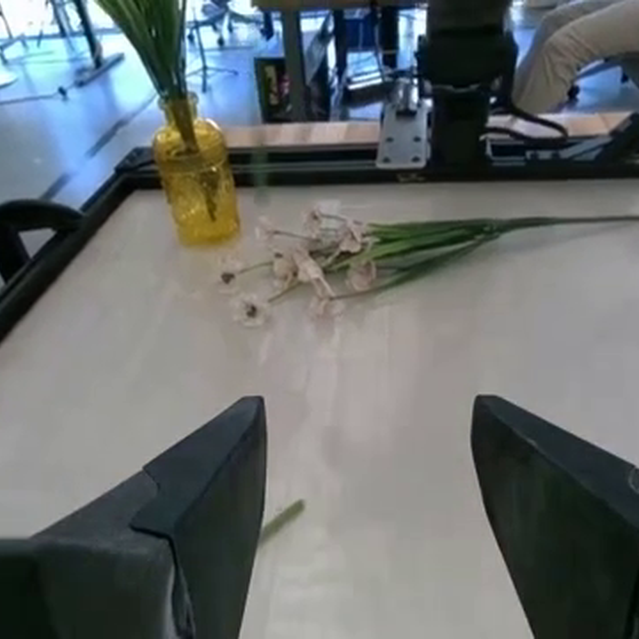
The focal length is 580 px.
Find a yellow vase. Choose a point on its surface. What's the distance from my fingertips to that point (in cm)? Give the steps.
Where the fingertips would meet: pixel (369, 425), depth ≈ 11.0 cm
Yellow vase: pixel (190, 149), depth ≈ 49.2 cm
Forward = object depth - fingertip depth = 49.2 - 11.0 = 38.2 cm
Right of the fingertips ≈ -11.8 cm
Down from the fingertips ≈ -16.9 cm
Straight-line distance = √(forward² + right² + down²) = √(38.2² + (-11.8)² + (-16.9)²) = 43.4 cm
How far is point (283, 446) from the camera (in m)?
0.34
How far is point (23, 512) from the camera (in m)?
0.32
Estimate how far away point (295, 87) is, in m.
1.89
